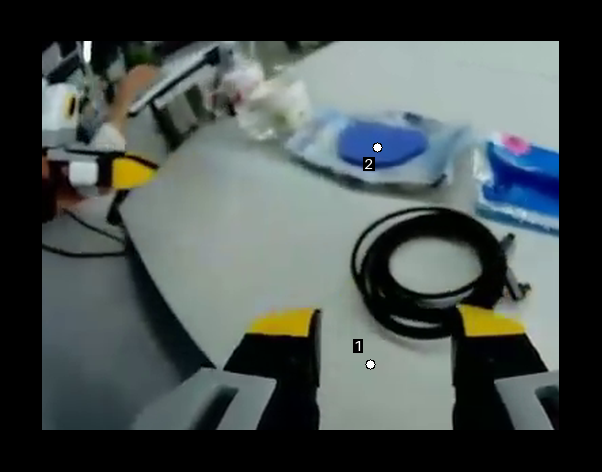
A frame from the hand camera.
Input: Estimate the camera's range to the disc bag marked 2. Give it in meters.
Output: approx. 0.29 meters
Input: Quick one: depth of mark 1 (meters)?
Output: approx. 0.17 meters
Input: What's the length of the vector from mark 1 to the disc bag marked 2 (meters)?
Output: approx. 0.22 meters
